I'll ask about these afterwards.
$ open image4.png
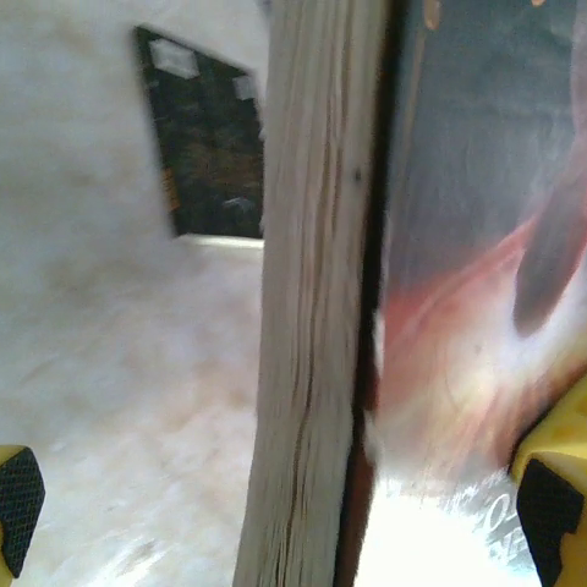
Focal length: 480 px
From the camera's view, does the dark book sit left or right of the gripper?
left

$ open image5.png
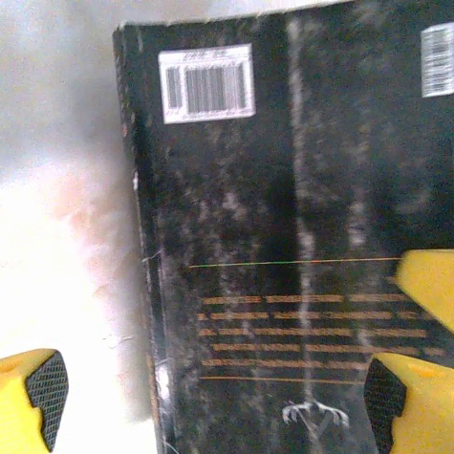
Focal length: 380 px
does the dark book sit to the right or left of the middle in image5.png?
right

